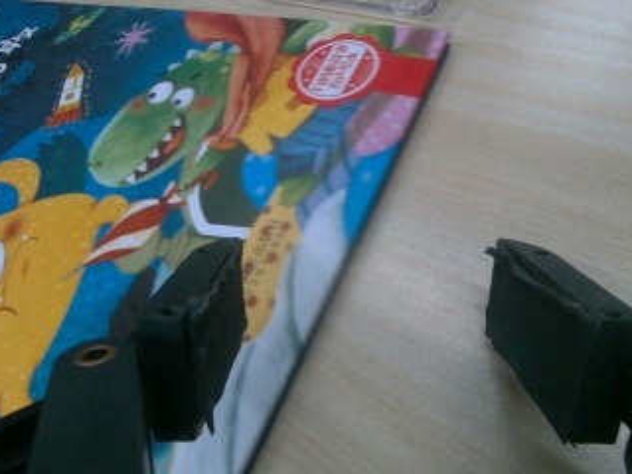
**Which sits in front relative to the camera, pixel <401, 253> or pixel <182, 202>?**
Pixel <401, 253>.

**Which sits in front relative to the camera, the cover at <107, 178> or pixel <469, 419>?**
Pixel <469, 419>.

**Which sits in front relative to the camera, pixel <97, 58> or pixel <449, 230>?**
Pixel <449, 230>.

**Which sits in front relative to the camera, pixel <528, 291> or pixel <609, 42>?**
Pixel <528, 291>.

